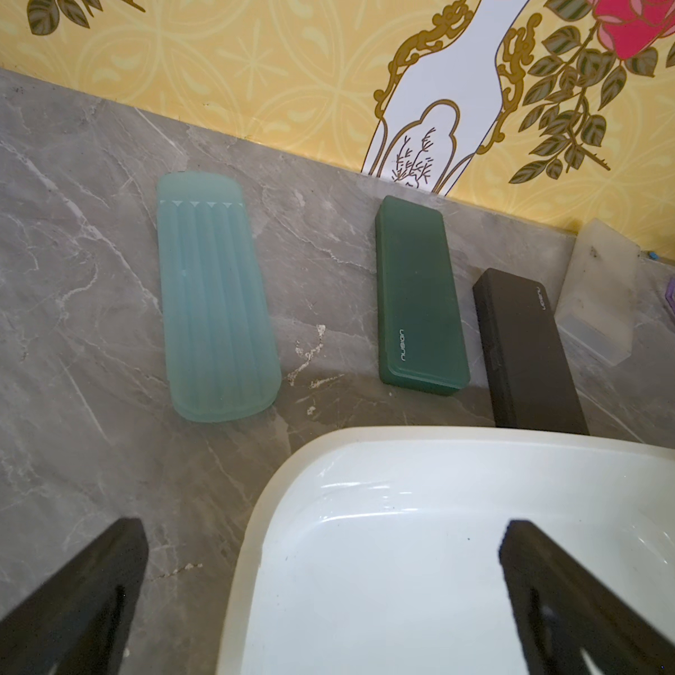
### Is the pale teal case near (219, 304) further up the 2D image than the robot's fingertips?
yes

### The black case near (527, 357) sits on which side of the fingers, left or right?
right

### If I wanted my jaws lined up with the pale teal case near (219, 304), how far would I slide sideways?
left by 3.1 in

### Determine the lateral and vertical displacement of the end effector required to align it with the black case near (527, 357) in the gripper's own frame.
right by 7.3 in, down by 3.3 in

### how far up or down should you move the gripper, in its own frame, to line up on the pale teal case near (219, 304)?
down by 1.2 in

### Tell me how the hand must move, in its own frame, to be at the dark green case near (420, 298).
right by 3.6 in, down by 1.6 in, forward by 9.7 in

